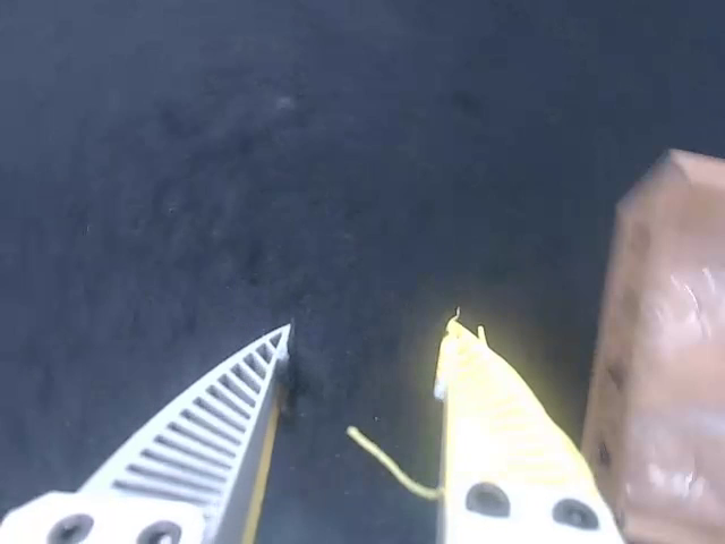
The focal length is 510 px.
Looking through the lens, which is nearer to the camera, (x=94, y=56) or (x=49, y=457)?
(x=49, y=457)

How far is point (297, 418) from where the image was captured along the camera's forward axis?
9.66 inches

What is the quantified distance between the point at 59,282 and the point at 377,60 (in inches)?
8.50

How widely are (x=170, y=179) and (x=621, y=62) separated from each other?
257mm

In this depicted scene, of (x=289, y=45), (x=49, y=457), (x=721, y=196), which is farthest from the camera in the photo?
(x=289, y=45)

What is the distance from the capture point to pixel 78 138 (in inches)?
12.36

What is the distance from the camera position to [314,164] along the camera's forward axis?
11.03 inches

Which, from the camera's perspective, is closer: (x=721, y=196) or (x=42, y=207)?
(x=721, y=196)

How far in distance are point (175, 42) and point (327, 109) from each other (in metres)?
0.121

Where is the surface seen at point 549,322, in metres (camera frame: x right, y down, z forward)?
(0.096, 0.028, 0.247)

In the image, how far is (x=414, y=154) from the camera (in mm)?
277

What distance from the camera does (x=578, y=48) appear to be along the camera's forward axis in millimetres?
286

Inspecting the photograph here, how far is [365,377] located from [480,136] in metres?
0.141

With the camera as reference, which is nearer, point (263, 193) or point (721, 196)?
point (721, 196)

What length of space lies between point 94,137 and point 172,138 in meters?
0.053

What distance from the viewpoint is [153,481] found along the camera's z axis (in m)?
0.083

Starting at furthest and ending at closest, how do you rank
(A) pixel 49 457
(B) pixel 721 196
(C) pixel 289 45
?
(C) pixel 289 45, (A) pixel 49 457, (B) pixel 721 196

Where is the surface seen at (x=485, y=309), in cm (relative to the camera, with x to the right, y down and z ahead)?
(6.7, 2.3, 25.1)

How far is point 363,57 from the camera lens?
296 mm

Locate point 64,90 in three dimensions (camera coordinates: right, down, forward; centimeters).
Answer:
(-18.3, -11.1, 33.1)

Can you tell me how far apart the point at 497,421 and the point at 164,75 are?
30.2 cm

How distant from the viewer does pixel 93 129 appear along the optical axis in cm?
31.4

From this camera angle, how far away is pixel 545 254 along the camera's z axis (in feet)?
0.840
